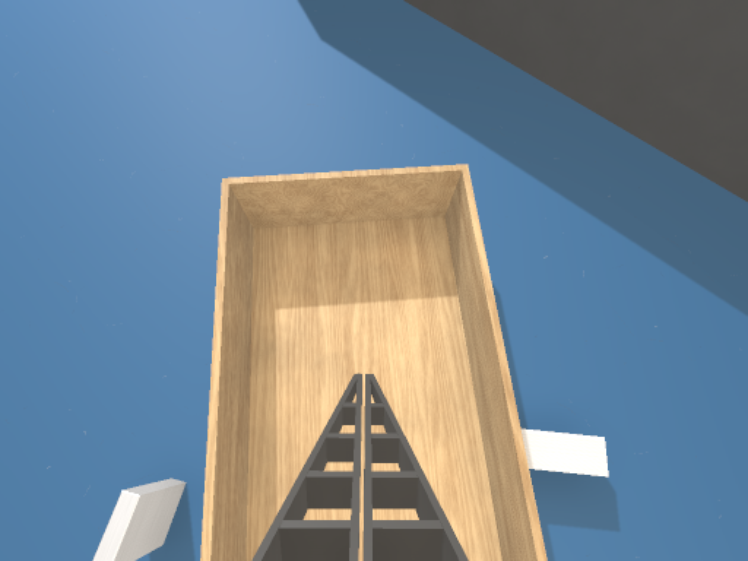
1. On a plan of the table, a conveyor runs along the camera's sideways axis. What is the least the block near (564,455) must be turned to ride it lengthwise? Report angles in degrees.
5
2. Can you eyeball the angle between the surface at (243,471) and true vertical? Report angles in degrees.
2
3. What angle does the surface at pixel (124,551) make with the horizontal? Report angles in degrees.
89
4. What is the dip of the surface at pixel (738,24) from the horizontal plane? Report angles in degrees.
90
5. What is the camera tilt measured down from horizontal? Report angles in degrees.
69
